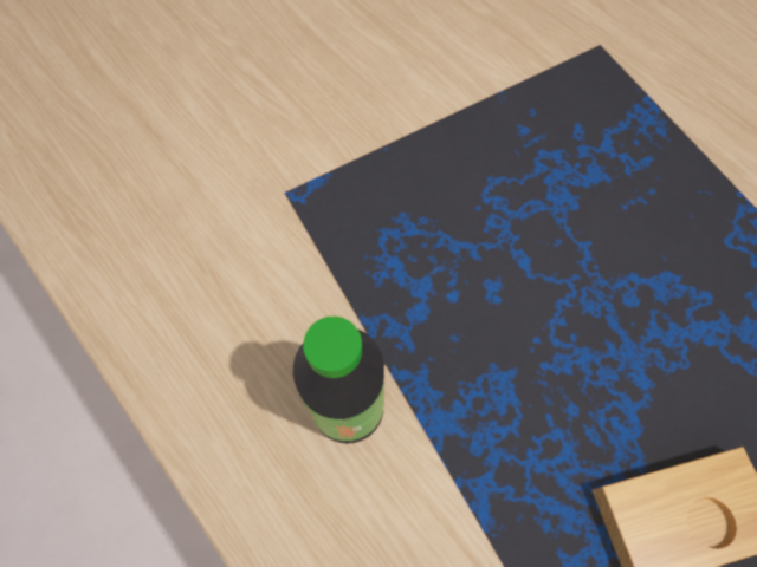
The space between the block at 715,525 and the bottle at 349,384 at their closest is 15.7 cm.
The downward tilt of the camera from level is 66°.
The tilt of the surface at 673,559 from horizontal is 0°.
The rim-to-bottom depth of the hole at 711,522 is 0.8 cm.
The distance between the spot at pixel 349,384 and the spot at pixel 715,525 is 27.5 cm.
